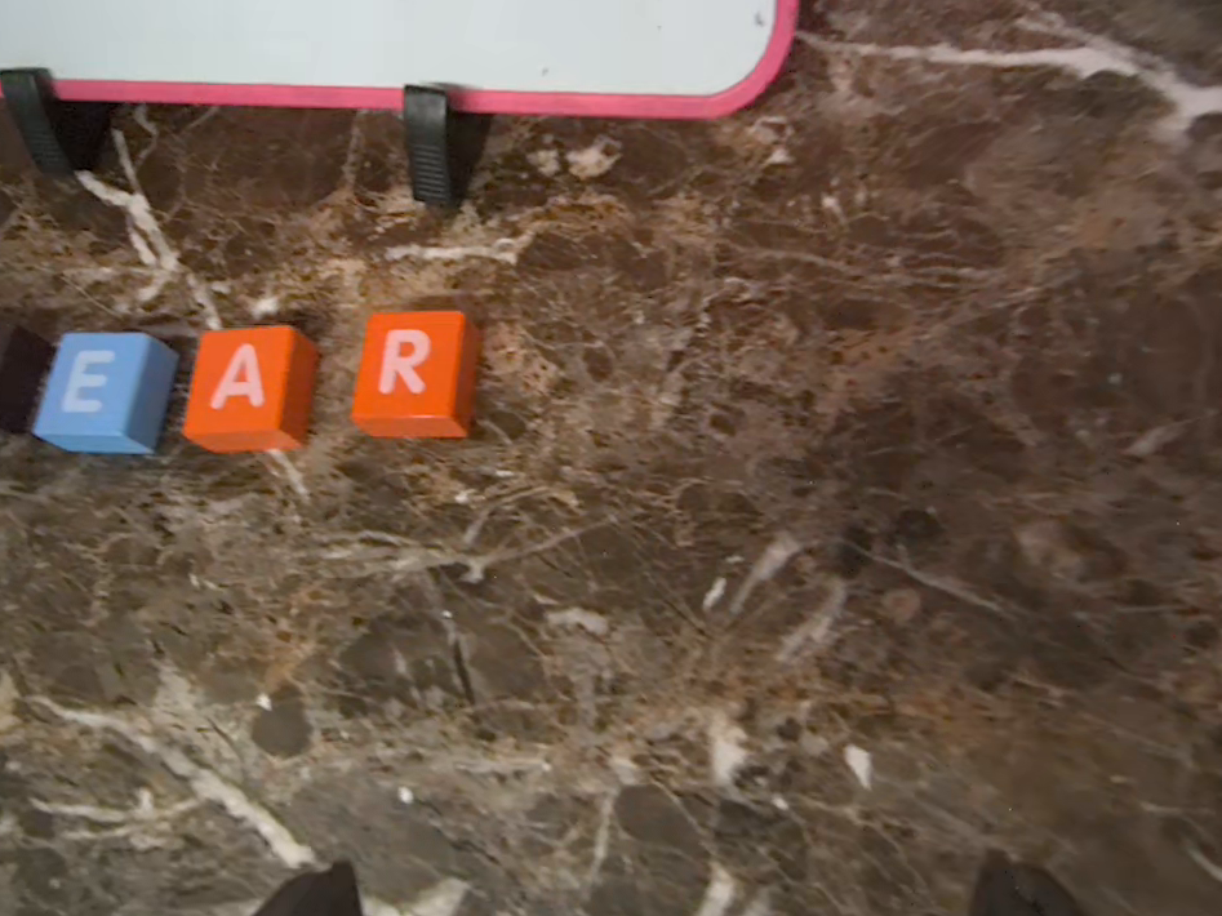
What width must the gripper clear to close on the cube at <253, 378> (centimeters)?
3.3 centimeters
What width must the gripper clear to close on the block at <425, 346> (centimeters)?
3.3 centimeters
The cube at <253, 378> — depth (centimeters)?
24.5 centimeters
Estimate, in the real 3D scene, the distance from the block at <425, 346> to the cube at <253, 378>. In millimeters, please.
51 millimeters
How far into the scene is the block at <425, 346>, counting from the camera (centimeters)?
24.0 centimeters
